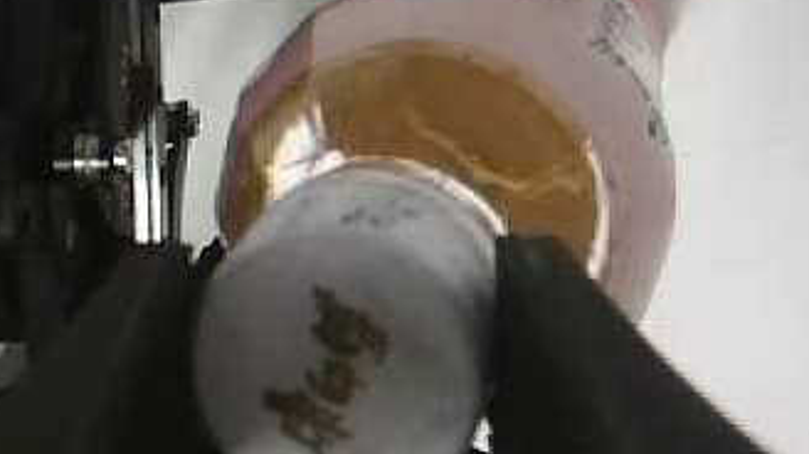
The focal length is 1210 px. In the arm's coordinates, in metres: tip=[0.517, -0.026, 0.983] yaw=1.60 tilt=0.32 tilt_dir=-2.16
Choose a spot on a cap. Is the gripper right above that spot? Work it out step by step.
Cap: at (341, 329)
Where the gripper would land: (349, 328)
Error right in the picture ≈ 0.002 m
Error up in the picture ≈ 0.005 m
Picture right, in the arm's axes = (cos(yaw), sin(yaw)) = (cos(1.60), sin(1.60)) = (-0.029, 1.000)
Picture up, in the arm's axes = (-sin(yaw), cos(yaw)) = (-1.000, -0.029)
Move = error right * picture right + error up * picture up = 0.002 * (-0.029, 1.000) + 0.005 * (-1.000, -0.029) = (-0.005, 0.002) m
Goal = tip + move = (0.517, -0.026) + (-0.005, 0.002) = (0.512, -0.024) m
Distance to move = sqrt((-0.005)^2 + 0.002^2) = 0.005 m
Lined up (within 0.02 m)? 0.005 < 0.02, so yes
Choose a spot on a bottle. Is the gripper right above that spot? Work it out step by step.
Bottle: at (440, 114)
Where the gripper would land: (349, 328)
Error right in the picture ≈ 0.003 m
Error up in the picture ≈ 0.014 m
Picture right, in the arm's axes = (cos(yaw), sin(yaw)) = (cos(1.60), sin(1.60)) = (-0.029, 1.000)
Picture up, in the arm's axes = (-sin(yaw), cos(yaw)) = (-1.000, -0.029)
Move = error right * picture right + error up * picture up = 0.003 * (-0.029, 1.000) + 0.014 * (-1.000, -0.029) = (-0.014, 0.003) m
Goal = tip + move = (0.517, -0.026) + (-0.014, 0.003) = (0.503, -0.023) m
Distance to move = sqrt((-0.014)^2 + 0.003^2) = 0.014 m
Lined up (within 0.02 m)? 0.014 < 0.02, so yes
